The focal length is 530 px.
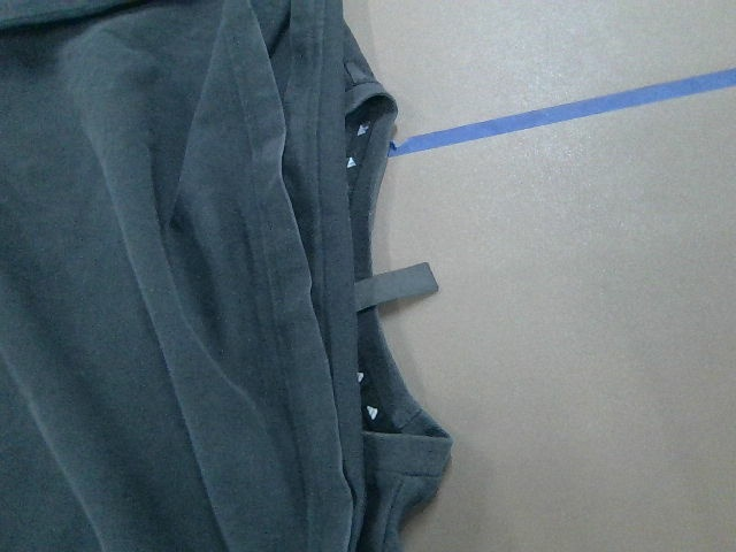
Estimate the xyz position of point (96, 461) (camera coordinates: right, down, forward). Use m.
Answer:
(-0.130, 0.089, 0.252)

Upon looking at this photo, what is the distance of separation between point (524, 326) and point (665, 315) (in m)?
0.060

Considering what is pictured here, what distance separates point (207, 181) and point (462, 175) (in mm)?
140

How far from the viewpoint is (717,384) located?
0.221 m

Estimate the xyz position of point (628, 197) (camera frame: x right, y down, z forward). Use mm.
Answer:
(125, -37, 257)

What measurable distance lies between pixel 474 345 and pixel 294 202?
4.71 inches

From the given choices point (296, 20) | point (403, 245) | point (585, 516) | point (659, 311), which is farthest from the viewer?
point (296, 20)

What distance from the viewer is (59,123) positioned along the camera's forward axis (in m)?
0.350

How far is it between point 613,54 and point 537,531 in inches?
9.54

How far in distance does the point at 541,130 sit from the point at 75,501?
0.968 ft

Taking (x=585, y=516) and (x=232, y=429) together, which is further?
(x=232, y=429)

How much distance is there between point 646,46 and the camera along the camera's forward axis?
28.3 centimetres

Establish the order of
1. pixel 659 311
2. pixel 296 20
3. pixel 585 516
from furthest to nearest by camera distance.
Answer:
pixel 296 20 > pixel 659 311 > pixel 585 516

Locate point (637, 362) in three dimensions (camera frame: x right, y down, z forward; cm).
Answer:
(11.6, 3.8, 23.1)

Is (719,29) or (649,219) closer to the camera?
(649,219)

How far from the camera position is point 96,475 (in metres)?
0.250

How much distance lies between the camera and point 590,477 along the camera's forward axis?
219 millimetres

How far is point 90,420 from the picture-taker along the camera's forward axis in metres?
0.262

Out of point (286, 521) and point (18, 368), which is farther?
point (18, 368)

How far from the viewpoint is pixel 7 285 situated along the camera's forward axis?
1.001 ft

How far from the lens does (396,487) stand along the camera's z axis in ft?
0.744

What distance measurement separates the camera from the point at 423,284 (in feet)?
0.862

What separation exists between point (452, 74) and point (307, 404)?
0.651 feet
